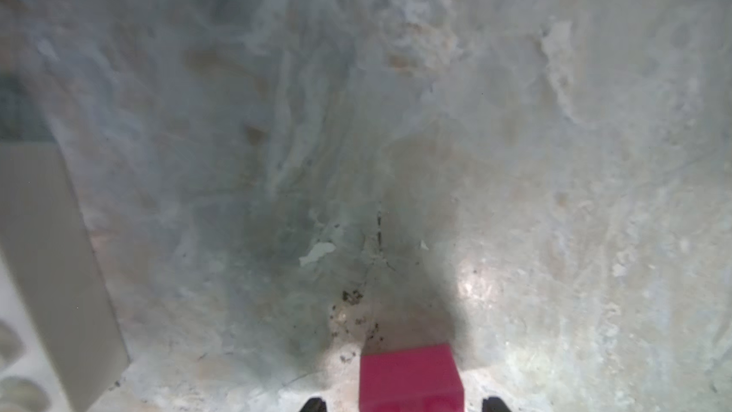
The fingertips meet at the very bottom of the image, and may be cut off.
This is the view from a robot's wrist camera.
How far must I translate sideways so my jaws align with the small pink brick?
2 mm right.
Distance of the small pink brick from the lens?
Approx. 92 mm.
